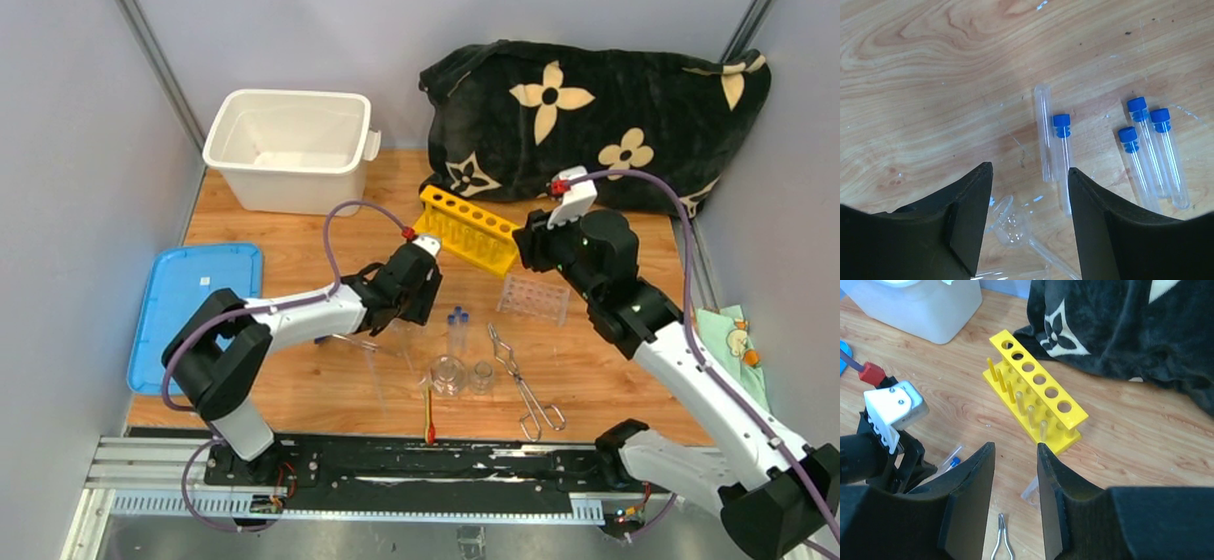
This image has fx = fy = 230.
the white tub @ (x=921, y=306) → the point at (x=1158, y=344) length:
41.9 cm
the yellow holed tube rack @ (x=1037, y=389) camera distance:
36.5 cm
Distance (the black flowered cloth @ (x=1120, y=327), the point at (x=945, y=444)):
36.0 cm
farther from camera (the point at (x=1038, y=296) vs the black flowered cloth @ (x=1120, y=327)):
the point at (x=1038, y=296)
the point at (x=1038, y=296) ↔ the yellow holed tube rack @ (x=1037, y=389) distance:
23.1 cm
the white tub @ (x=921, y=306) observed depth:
43.3 cm
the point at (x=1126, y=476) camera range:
38.8 cm
